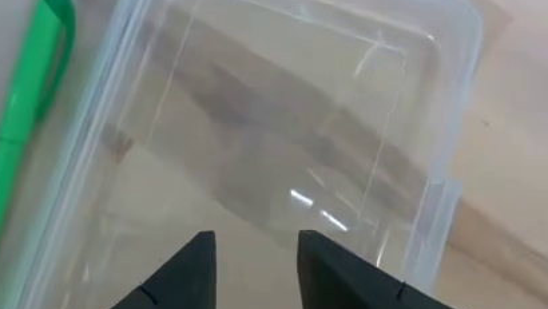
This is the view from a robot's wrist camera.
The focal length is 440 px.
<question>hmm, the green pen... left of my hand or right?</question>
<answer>Left</answer>
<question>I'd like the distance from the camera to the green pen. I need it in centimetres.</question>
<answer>16.3 cm</answer>
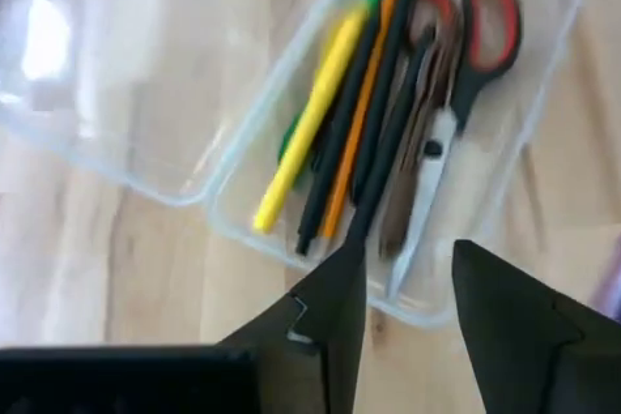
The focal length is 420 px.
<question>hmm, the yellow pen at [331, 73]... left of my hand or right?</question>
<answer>Left</answer>
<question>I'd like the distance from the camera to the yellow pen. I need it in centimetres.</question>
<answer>22.1 cm</answer>
